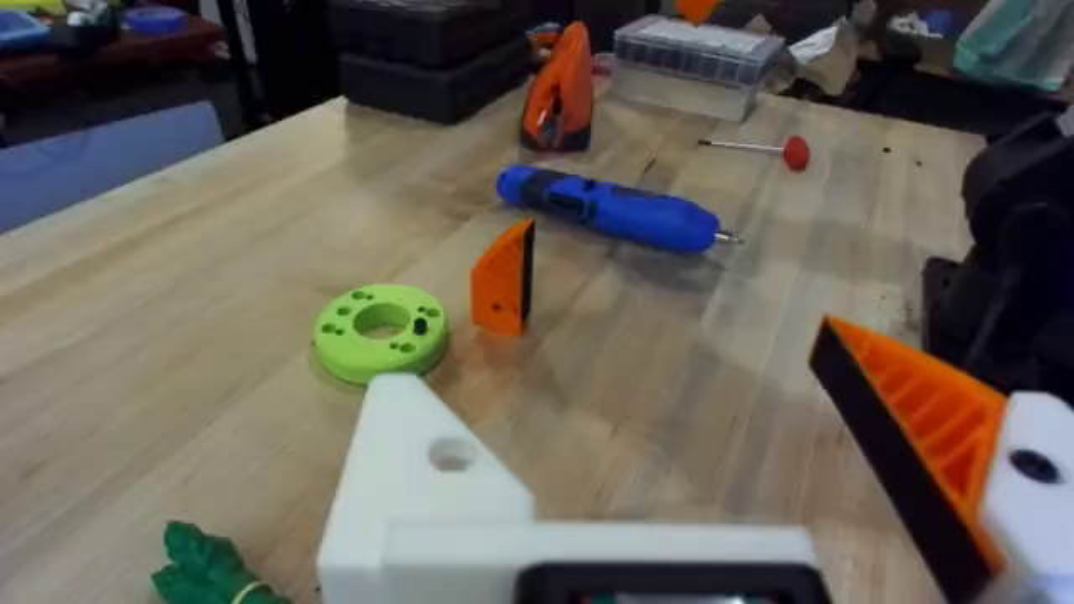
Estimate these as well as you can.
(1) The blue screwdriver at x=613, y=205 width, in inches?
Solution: 1.8 inches.
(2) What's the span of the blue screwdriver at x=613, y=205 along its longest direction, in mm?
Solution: 219 millimetres.
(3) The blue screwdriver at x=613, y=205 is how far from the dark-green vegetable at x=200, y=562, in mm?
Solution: 392 millimetres.
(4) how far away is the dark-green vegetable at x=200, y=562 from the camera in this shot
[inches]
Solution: 10.5 inches.
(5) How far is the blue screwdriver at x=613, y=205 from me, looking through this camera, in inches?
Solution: 20.7 inches.
